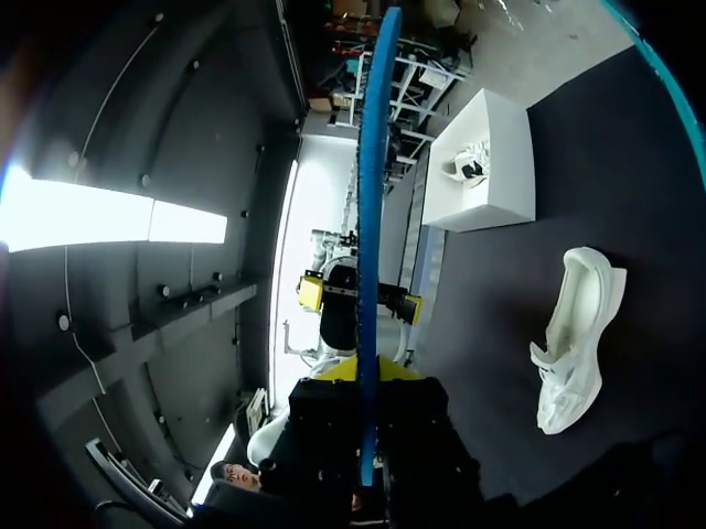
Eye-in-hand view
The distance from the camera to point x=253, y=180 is 4173 mm.
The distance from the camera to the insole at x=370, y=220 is 68 mm.
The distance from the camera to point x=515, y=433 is 320 mm.
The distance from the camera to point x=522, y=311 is 416 mm.
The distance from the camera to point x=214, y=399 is 3251 mm.
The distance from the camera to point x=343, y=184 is 4533 mm.
